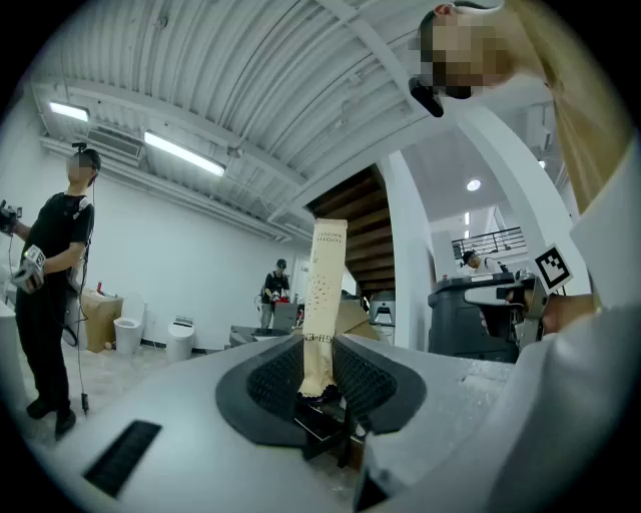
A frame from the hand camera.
| measured depth of the spot at (206,340) (metres) | 2.14 |
| camera proximity the spot at (341,310) vs the spot at (232,185) | spot at (341,310) |
| the spot at (192,292) depth from viewpoint (metres) | 2.16 |
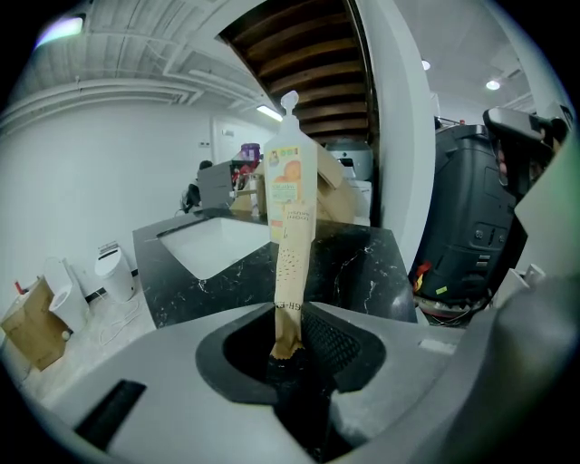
| measured depth of the spot at (271,117) (metres) | 3.41 |
| camera proximity the spot at (178,161) vs the spot at (271,130) | spot at (178,161) |
| the spot at (400,299) depth from viewpoint (metres) | 0.15 |
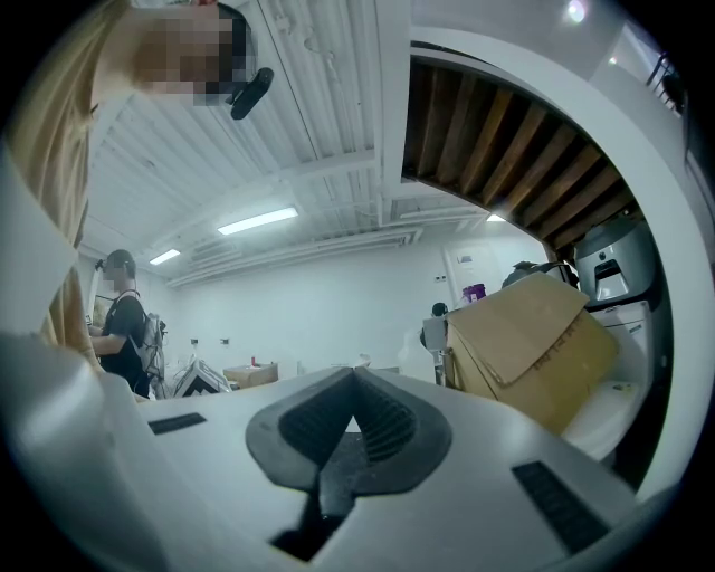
| measured depth of the spot at (419,349) (metres) | 0.34 |
| camera proximity the spot at (454,164) vs the spot at (348,276) | spot at (454,164) |
| the spot at (413,308) depth from viewpoint (metres) | 2.77 |
